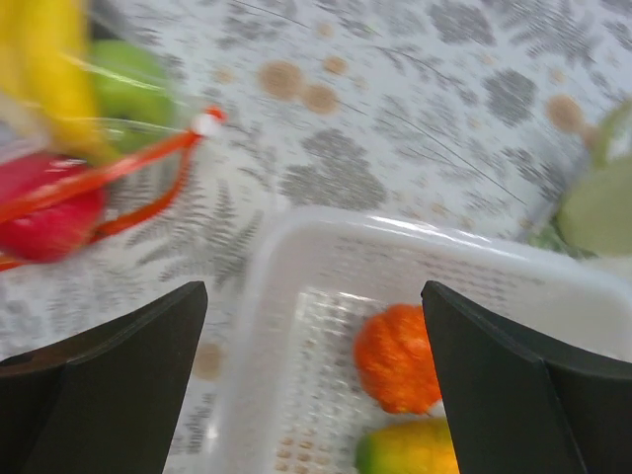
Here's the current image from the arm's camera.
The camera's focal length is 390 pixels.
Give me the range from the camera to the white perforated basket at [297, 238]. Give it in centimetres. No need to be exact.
approx. 25 centimetres
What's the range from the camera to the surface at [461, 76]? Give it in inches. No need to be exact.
approx. 15 inches
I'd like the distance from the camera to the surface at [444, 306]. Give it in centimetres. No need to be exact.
approx. 12 centimetres
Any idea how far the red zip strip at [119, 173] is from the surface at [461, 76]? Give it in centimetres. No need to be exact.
approx. 32 centimetres
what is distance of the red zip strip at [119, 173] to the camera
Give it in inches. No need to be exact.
approx. 11 inches
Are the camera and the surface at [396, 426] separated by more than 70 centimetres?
nope
